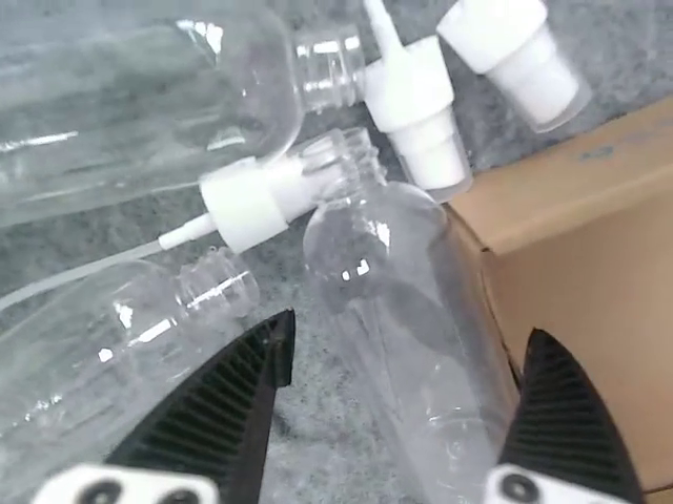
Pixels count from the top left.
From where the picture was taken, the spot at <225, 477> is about 83 millimeters away.
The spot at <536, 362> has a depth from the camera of 124 millimeters.
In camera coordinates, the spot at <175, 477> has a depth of 79 millimeters.
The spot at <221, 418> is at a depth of 94 millimeters.
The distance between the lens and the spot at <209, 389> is 99 millimeters.
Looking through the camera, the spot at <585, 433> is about 104 millimeters away.
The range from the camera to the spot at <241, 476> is 89 millimeters.
